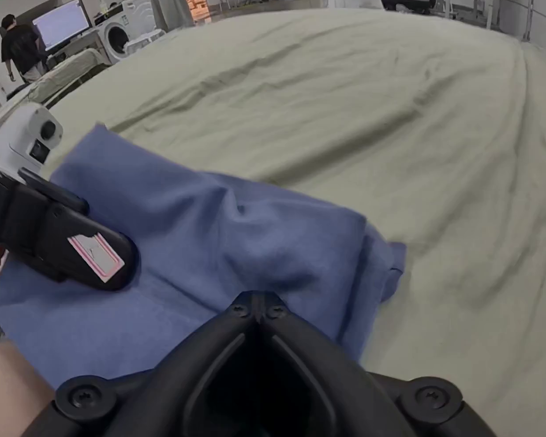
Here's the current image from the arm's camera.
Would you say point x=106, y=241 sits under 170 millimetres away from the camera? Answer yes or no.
Yes.
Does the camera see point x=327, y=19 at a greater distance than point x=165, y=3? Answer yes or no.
No.
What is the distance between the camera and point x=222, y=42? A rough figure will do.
The camera is 525 millimetres from point x=222, y=42.
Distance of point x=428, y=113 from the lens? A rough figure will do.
212 millimetres.
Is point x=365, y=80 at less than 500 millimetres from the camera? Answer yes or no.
Yes.
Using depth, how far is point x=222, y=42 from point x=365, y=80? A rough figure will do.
Close to 446 millimetres.
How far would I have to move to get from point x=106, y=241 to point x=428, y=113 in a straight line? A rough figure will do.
About 298 millimetres, straight-line.
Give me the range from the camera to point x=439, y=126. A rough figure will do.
Somewhere near 198 millimetres.
